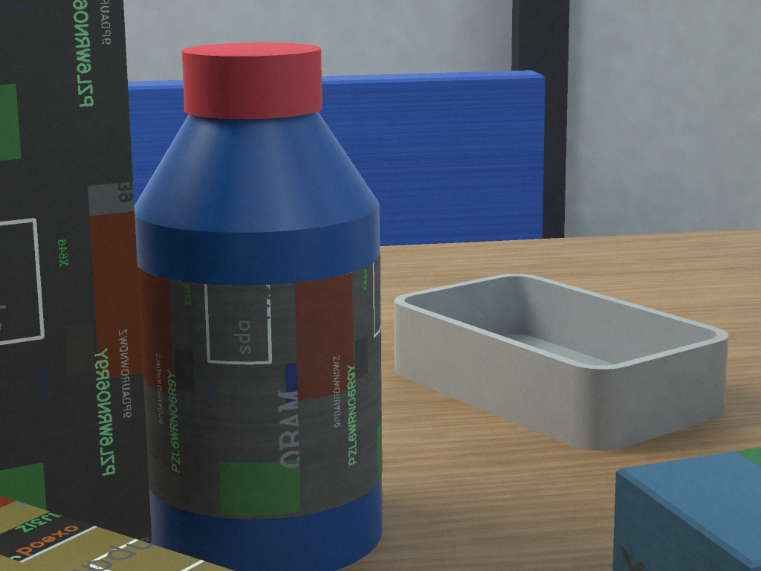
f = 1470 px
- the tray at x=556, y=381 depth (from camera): 15.7 inches
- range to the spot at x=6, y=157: 9.8 inches
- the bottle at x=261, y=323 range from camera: 12.0 inches
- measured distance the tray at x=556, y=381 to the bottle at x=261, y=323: 4.7 inches
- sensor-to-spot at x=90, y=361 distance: 10.4 inches
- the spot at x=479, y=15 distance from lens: 108.6 inches
